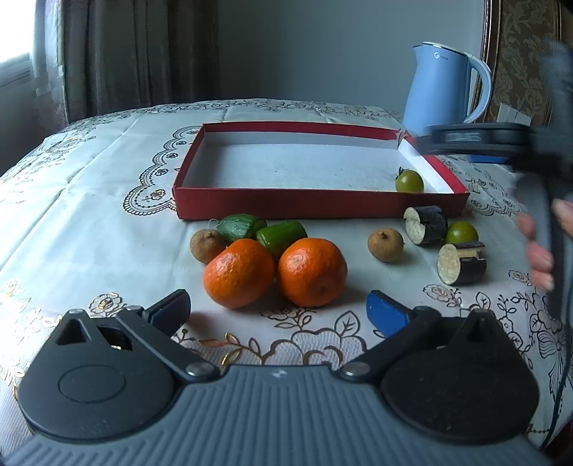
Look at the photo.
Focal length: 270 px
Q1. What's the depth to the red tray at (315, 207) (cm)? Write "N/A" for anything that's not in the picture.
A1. 23.4 centimetres

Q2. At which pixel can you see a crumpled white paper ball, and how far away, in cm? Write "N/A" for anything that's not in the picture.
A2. N/A

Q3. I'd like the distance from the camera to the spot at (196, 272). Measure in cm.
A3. 18.7 centimetres

